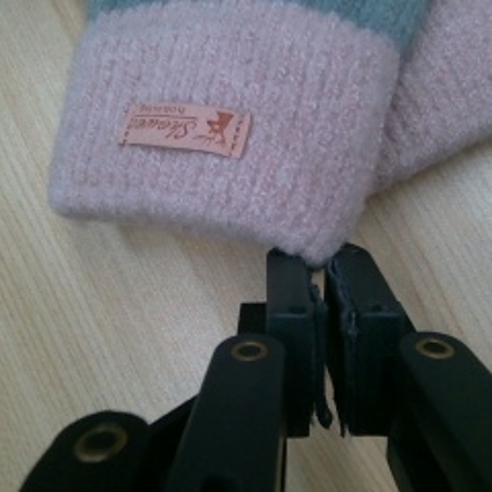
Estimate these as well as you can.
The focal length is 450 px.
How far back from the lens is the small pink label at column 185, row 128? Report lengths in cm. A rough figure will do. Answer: 11 centimetres
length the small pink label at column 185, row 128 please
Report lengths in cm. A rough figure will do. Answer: 3 centimetres
